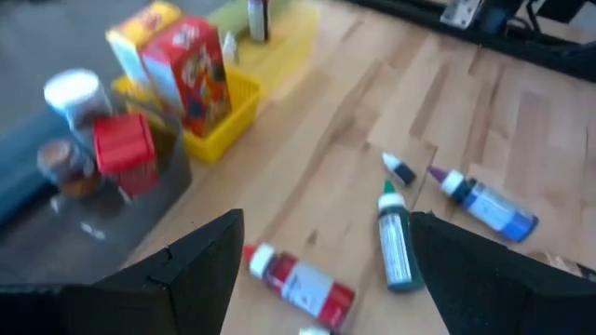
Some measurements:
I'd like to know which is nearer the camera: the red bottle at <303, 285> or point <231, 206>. The red bottle at <303, 285>.
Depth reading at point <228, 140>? 36.3 cm.
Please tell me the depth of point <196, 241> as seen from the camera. 7.8 cm.
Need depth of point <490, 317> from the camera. 6.8 cm.
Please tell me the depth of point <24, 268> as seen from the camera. 28.4 cm.
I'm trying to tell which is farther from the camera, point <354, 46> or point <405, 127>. Point <354, 46>.
